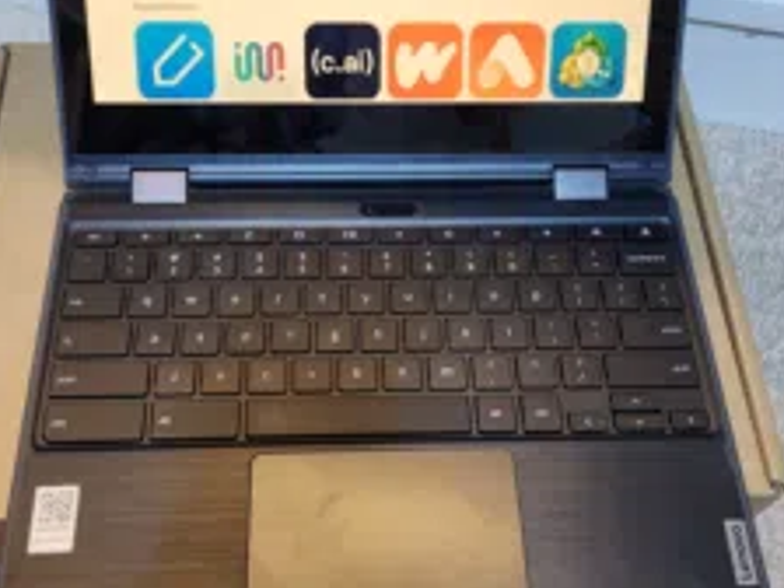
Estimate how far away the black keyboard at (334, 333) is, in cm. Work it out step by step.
Endpoints: (48, 333), (696, 333)
True span ≈ 28.3 cm
Span in pixels = 696 - 48 = 648 px
Focal length ≈ 930 px
Depth = focal length * true span / span in pixels = 930 * 28.3 / 648 = 40.6 cm
